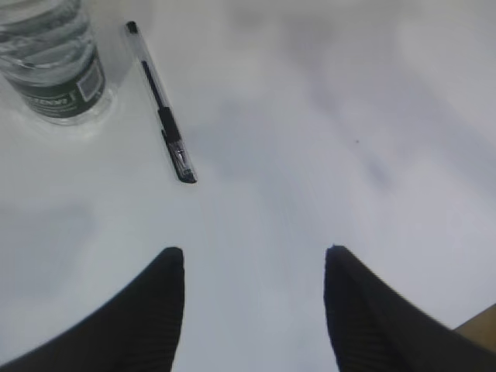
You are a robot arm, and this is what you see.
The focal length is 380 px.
(1) From the camera's view, to which side is the gripper displaced from the bottle at (50, 63), left or right?
Solution: right
(2) Would the left arm have the shorter reach to the bottle at (50, 63), if arms stood at the photo's left and right edges?
Solution: yes
